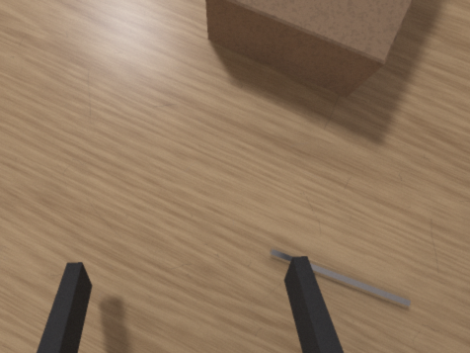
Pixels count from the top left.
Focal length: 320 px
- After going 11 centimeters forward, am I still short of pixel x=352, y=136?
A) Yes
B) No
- B)
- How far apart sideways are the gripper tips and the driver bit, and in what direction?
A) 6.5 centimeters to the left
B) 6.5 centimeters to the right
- B)
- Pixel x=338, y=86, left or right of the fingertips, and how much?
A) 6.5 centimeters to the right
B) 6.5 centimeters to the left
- A)
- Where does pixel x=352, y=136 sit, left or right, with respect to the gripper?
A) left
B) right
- B)
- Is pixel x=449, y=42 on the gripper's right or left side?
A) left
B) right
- B)
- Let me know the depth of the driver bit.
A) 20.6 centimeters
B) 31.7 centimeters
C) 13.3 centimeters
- C)
